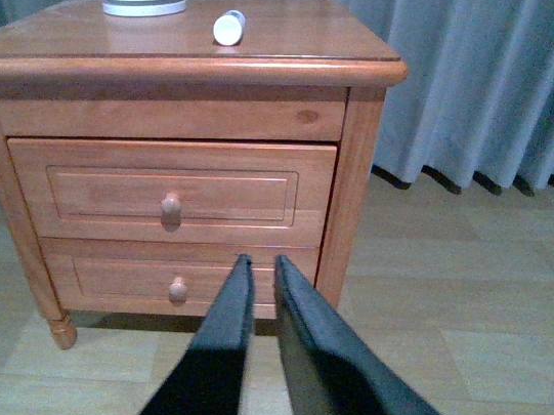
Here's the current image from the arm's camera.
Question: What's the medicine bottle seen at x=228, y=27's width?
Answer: My estimate is 0.030 metres.

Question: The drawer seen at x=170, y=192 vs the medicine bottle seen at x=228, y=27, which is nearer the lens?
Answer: That would be the medicine bottle.

